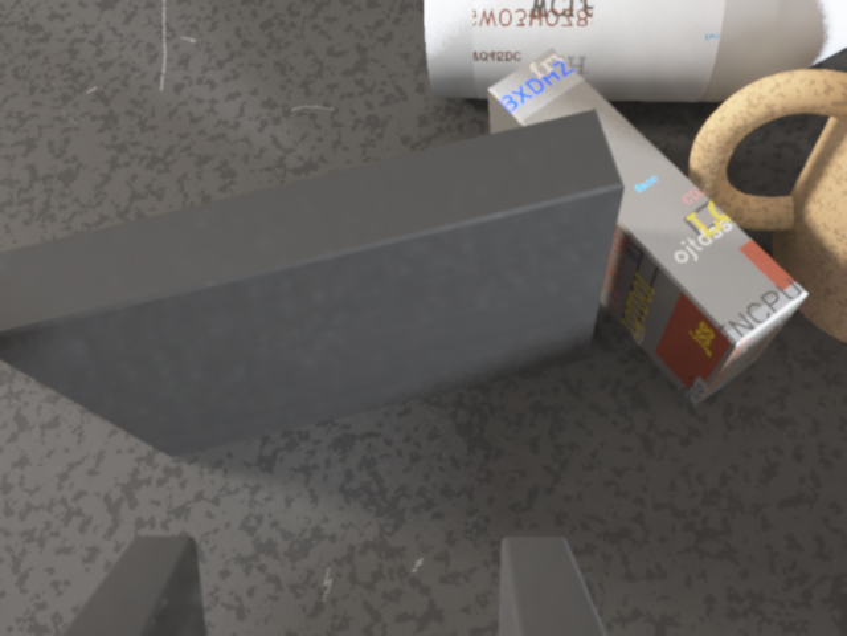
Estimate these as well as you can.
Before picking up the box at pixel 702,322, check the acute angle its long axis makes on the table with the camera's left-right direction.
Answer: 55°
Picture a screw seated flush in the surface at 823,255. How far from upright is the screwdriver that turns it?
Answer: 88°
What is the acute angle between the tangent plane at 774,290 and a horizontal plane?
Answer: 0°
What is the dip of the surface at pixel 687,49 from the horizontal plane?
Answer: 68°
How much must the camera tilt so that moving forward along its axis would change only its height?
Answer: 24°
